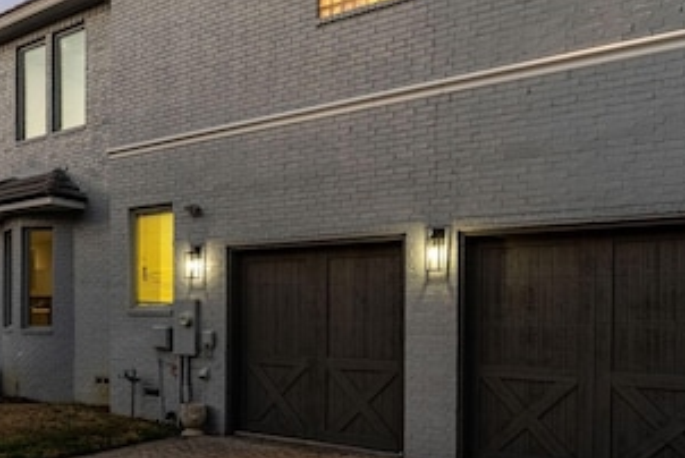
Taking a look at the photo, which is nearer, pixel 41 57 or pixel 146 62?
pixel 146 62

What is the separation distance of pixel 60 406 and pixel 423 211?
700cm

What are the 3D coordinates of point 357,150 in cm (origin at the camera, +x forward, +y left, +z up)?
(763, -14, 88)

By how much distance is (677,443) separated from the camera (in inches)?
230

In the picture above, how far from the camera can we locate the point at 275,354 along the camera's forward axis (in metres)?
8.22

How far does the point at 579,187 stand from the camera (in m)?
6.29

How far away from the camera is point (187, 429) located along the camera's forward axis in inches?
330

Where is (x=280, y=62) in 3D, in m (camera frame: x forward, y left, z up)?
(8.37, 0.82, 2.08)

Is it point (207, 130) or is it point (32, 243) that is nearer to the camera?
point (207, 130)

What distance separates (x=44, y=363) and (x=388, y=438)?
22.6 ft

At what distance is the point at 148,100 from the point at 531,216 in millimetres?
5883

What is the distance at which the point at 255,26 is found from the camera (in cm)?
865

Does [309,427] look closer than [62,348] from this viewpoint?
Yes

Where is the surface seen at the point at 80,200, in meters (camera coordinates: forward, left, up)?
(10.71, 4.46, 0.47)

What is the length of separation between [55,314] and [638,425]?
9175 mm

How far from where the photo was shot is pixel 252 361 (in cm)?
841

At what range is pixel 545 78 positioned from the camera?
657cm

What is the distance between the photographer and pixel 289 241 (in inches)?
316

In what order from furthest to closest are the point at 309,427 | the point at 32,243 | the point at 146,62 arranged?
the point at 32,243 > the point at 146,62 > the point at 309,427

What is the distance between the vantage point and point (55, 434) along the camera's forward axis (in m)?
7.92

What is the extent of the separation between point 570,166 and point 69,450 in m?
6.22

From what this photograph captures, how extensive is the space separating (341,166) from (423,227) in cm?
130

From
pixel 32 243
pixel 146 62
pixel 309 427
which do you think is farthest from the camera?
pixel 32 243
